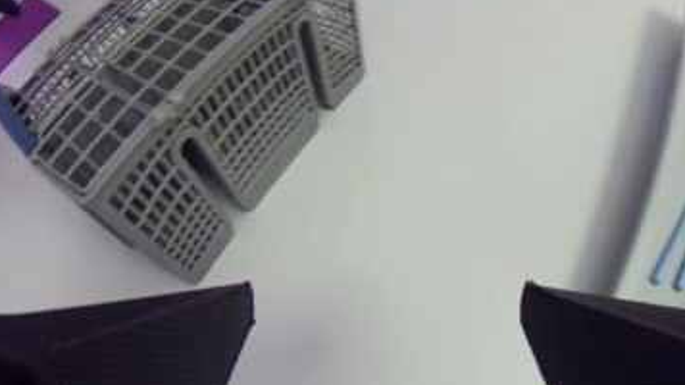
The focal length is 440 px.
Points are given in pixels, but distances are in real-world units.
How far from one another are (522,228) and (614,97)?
14.9cm

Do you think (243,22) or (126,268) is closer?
(243,22)

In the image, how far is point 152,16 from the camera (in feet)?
0.76

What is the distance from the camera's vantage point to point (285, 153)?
0.971 feet

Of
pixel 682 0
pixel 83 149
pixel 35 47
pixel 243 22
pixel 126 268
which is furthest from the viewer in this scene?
pixel 35 47

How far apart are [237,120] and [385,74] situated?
150 millimetres

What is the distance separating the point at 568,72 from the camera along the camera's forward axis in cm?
31.6

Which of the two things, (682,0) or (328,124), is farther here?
(682,0)

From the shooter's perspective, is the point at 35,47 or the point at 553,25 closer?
the point at 553,25

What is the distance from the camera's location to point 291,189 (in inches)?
11.76

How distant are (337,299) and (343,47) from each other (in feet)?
0.56

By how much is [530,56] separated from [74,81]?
1.106ft

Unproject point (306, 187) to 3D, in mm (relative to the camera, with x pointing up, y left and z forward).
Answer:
(3, 24, 298)

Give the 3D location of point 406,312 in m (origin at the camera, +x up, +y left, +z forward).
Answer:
(-0.069, -0.036, 0.243)

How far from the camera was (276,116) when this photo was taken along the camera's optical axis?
0.27m

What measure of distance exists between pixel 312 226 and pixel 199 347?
204mm

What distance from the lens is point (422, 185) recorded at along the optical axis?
28.4cm

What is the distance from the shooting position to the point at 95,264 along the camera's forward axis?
29.5 centimetres

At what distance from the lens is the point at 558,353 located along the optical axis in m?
0.08

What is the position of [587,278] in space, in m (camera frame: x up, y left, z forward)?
(-0.053, -0.147, 0.231)

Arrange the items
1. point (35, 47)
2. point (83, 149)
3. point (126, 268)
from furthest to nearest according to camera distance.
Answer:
point (35, 47) → point (126, 268) → point (83, 149)

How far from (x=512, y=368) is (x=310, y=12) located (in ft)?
0.78

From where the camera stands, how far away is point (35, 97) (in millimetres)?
213
